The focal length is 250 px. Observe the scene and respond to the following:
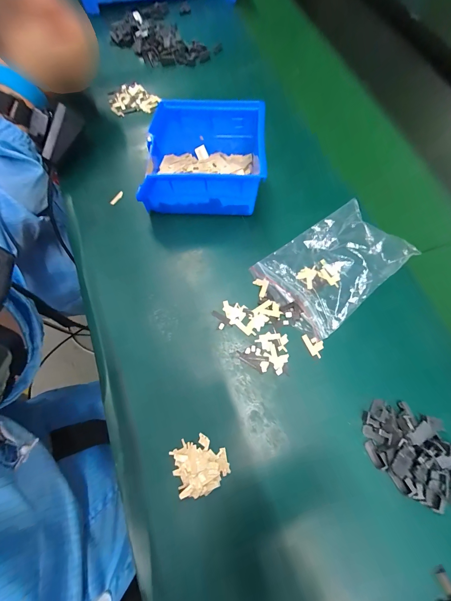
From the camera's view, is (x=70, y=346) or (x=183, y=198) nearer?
(x=183, y=198)

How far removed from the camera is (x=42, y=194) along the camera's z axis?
0.326 m

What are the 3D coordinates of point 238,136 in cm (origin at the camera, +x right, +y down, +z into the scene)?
(1.6, -20.3, 31.4)

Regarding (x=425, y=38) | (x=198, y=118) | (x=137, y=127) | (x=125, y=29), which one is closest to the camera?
(x=198, y=118)

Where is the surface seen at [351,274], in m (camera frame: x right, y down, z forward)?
(0.138, -0.028, 0.277)

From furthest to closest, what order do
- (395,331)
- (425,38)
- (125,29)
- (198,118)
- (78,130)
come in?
1. (425,38)
2. (125,29)
3. (78,130)
4. (198,118)
5. (395,331)

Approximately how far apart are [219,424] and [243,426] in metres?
0.023

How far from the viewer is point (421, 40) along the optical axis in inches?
34.80

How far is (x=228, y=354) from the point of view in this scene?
0.852 ft

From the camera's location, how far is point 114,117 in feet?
1.253

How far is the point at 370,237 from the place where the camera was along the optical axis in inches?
11.86

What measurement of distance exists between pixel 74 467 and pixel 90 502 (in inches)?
1.48

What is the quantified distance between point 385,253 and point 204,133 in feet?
0.853

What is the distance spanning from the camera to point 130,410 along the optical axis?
0.791 feet

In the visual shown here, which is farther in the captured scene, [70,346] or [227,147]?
[70,346]

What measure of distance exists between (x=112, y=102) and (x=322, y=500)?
574 mm

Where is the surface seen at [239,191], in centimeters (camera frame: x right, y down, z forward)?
(1.5, -11.6, 27.1)

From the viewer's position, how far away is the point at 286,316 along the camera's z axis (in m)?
0.270

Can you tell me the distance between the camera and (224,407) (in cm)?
24.5

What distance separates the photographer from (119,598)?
233mm

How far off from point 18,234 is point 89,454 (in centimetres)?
27.6

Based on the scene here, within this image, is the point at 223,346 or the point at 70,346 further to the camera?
the point at 70,346

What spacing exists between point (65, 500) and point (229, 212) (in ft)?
1.081
